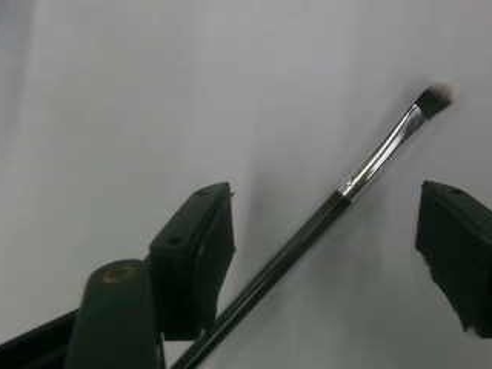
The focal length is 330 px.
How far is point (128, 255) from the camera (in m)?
0.13
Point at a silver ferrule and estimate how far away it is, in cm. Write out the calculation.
Location: (414, 119)
Opposite edges: (343, 195), (420, 112)
Span in the image = √((420 − 343)² + (195 − 112)²) = 113 px
True span ≈ 4.2 cm
Distance from the camera = focal length × true span ÷ span in the image = 330 × 4.2 ÷ 113 = 12.3 cm
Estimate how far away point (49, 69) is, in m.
0.13
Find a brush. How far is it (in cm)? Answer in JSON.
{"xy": [432, 102], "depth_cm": 12.1}
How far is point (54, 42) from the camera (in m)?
0.13
